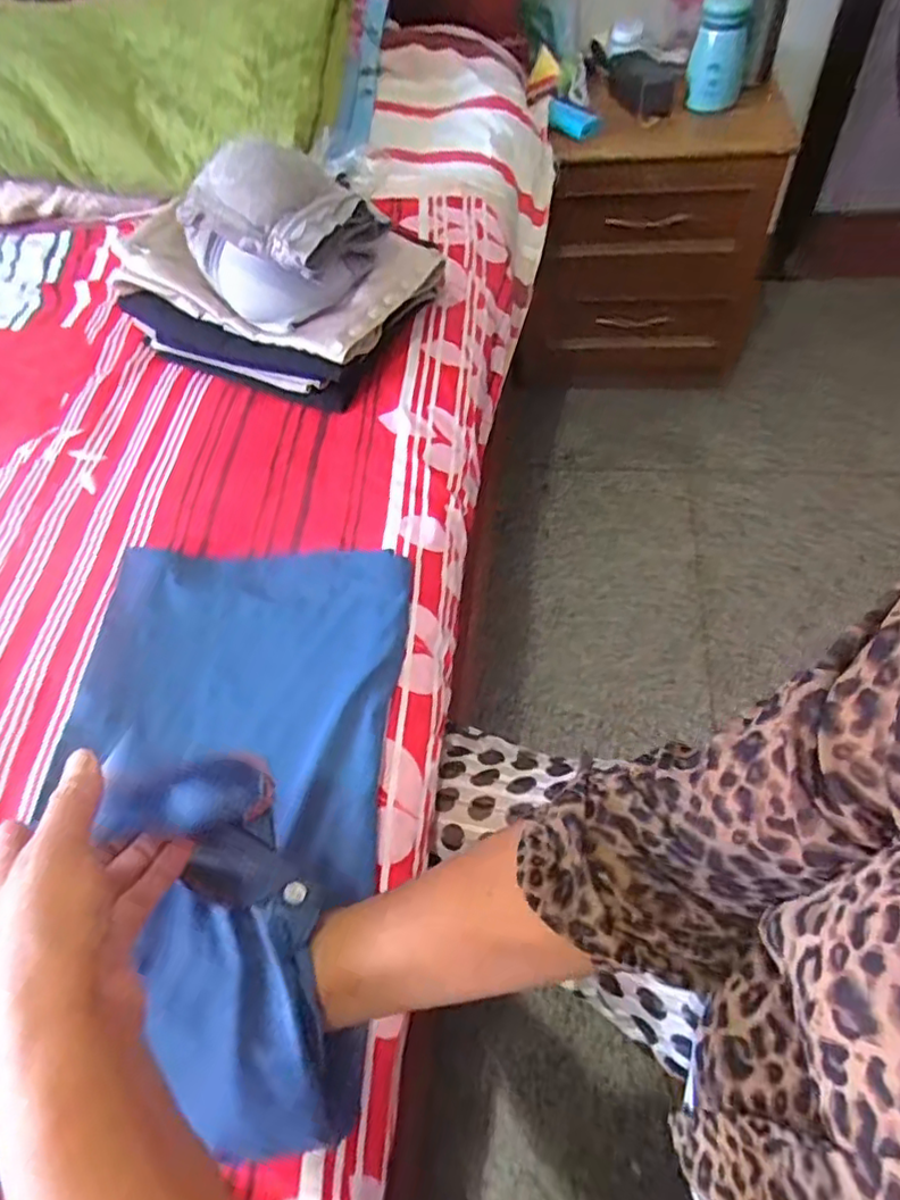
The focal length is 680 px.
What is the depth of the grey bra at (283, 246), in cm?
64.2
